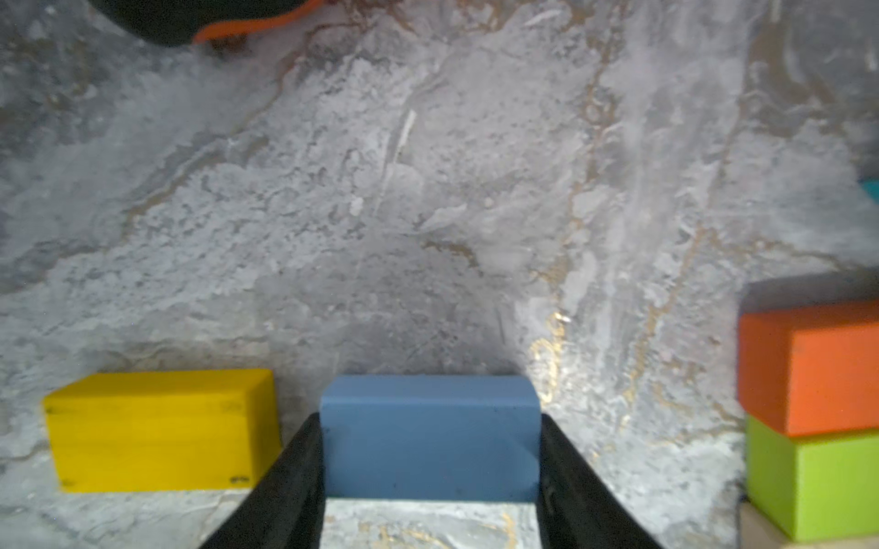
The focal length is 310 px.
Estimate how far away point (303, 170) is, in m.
0.090
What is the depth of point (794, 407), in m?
0.082
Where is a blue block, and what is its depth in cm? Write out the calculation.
Position in the image: (422, 437)
Opposite edges: (323, 437), (539, 439)
Apparent size = √((539 − 323)² + (439 − 437)²) = 216 px
True size ≈ 5.8 cm
Depth = focal length × true size ÷ apparent size = 310 × 5.8 ÷ 216 = 8.3 cm
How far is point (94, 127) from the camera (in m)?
0.089
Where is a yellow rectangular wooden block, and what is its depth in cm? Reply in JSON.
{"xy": [144, 431], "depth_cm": 8.7}
